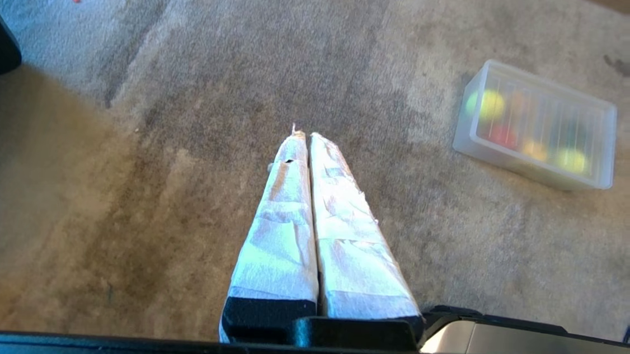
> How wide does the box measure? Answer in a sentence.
My estimate is 19.7cm.
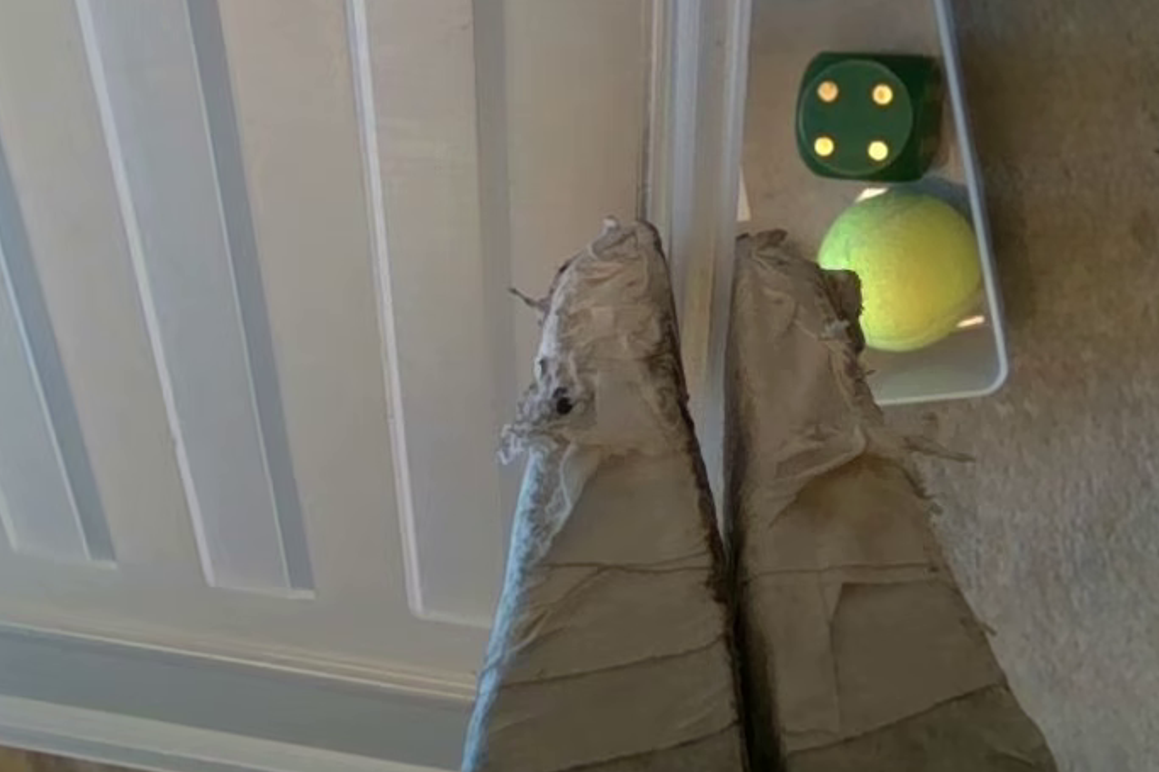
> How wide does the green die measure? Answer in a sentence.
My estimate is 5.9cm.
